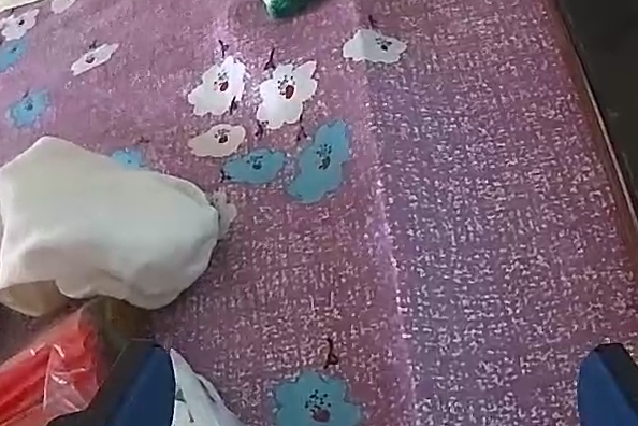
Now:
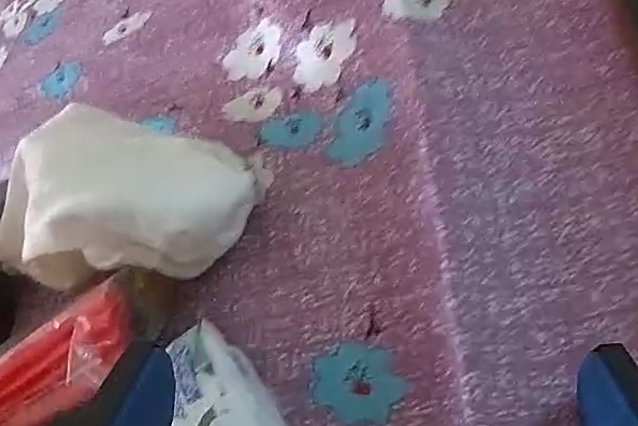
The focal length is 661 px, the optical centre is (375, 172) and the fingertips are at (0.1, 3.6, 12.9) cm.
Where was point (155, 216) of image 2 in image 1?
[125, 249]
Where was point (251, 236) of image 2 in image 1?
[216, 269]
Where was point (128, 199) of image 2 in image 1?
[99, 232]
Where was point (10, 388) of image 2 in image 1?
out of view
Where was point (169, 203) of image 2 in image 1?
[138, 236]
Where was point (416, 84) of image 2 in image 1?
[374, 126]
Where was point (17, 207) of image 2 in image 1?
out of view
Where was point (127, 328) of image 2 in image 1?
[99, 358]
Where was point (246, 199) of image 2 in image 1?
[211, 233]
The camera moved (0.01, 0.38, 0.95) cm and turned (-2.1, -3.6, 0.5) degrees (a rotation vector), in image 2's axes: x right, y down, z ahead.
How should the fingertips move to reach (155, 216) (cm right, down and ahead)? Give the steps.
In image 1: (125, 249)
Lens distortion: too large to triangulate
Estimated depth: about 16.4 cm
Right of the camera: about -5.7 cm
Down from the camera: about 1.1 cm
From the fingertips = (right, down, depth) - fingertips = (-5.7, 1.1, 16.4) - (0.1, 3.6, 12.9) = (-5.8, -2.5, 3.5) cm
Between the fingers? no
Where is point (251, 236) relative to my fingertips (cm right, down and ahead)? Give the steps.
In image 1: (216, 269)
Lens distortion: too large to triangulate
Estimated depth: about 18.1 cm
Right of the camera = (x - centre x) * depth / focal length = (251 - 375) * 18.1 / 661 = -3.4 cm
Down from the camera = (y - centre y) * depth / focal length = (236 - 172) * 18.1 / 661 = 1.8 cm
From the fingertips = (right, down, depth) - fingertips = (-3.4, 1.8, 18.1) - (0.1, 3.6, 12.9) = (-3.5, -1.8, 5.2) cm
Between the fingers? no
